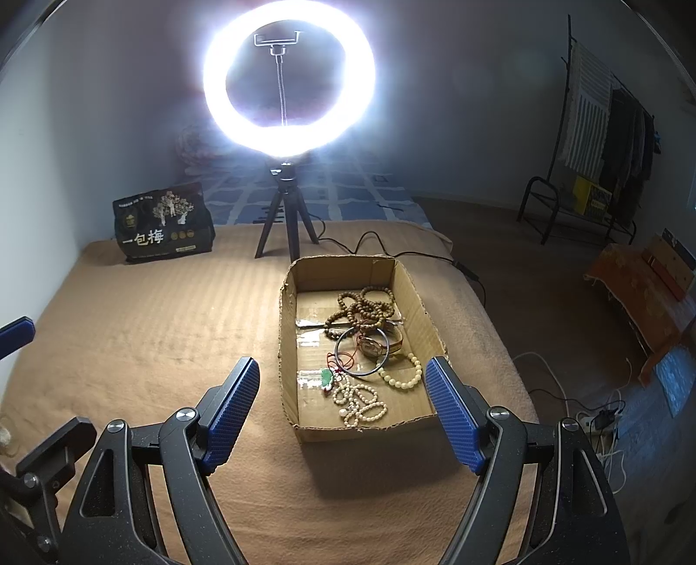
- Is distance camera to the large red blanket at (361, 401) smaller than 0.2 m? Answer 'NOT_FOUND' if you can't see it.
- NOT_FOUND
- quick check: point (394, 130) or point (398, 409) closer to cam?
- Point (398, 409).
- Do you see a tan blanket anywhere?
- Yes.
- Q: distance between point (503, 220) and point (309, 405)?
- 1.861 m.
